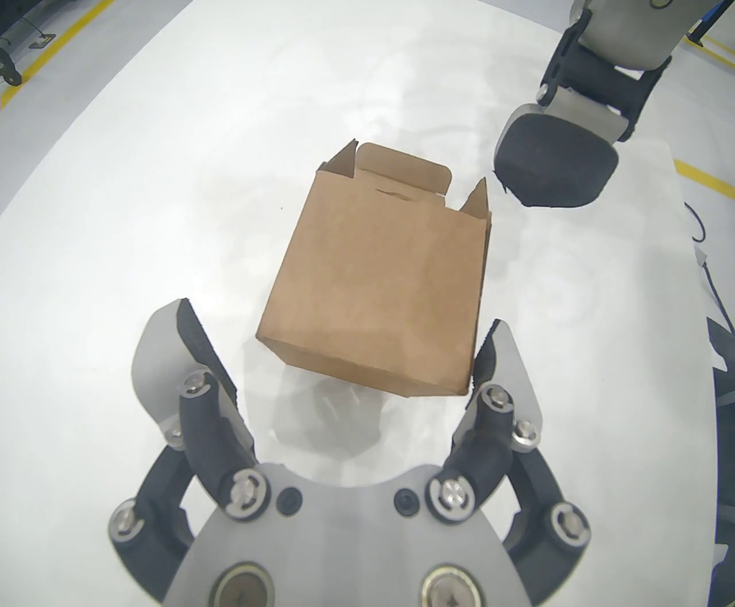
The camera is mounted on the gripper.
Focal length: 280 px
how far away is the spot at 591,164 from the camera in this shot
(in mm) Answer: 128 mm.
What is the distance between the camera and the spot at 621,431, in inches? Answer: 6.9 in.
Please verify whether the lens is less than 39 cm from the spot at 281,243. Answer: Yep.
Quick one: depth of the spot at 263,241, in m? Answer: 0.195 m.
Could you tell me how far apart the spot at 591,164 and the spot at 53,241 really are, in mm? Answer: 337 mm.
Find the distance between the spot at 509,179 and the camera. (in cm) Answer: 14.2 cm.
